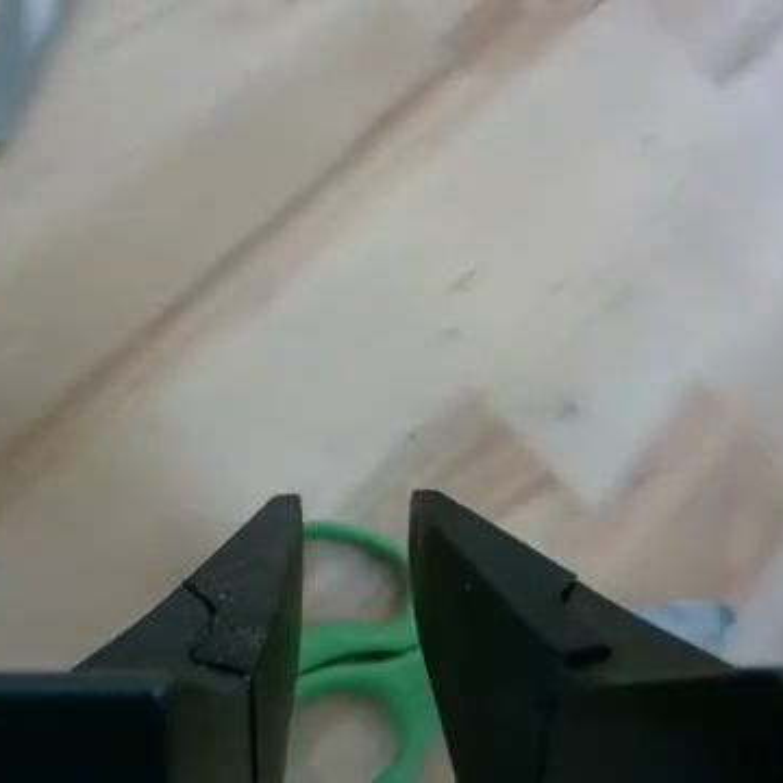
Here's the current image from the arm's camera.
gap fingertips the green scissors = 0.05m
